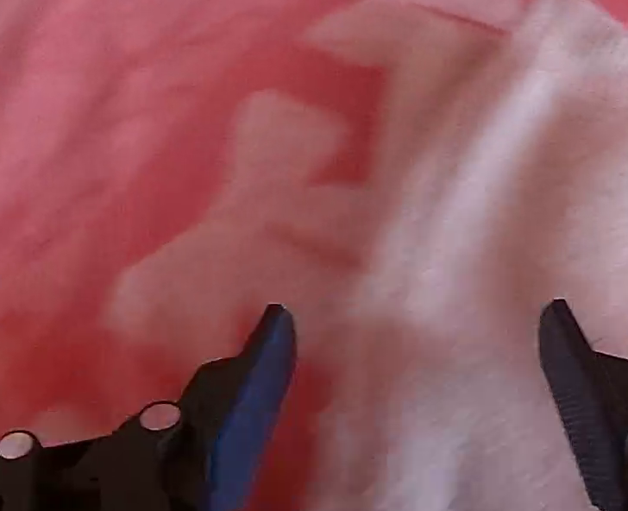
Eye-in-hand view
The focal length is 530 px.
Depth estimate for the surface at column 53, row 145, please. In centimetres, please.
21.8
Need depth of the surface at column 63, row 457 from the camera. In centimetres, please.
8.3
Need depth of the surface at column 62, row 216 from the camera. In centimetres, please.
20.3
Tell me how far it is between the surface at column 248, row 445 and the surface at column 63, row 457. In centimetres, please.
3.4
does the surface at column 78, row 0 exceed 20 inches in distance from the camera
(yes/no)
No
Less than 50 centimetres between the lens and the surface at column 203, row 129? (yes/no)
Yes
